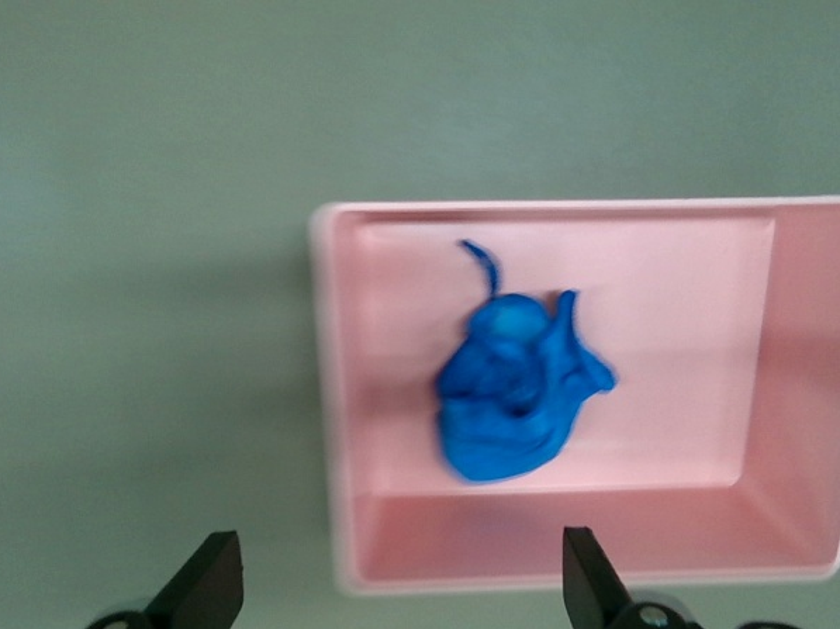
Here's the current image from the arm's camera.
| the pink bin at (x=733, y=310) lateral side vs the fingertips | right |
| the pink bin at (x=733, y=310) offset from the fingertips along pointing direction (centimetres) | 24.2 |
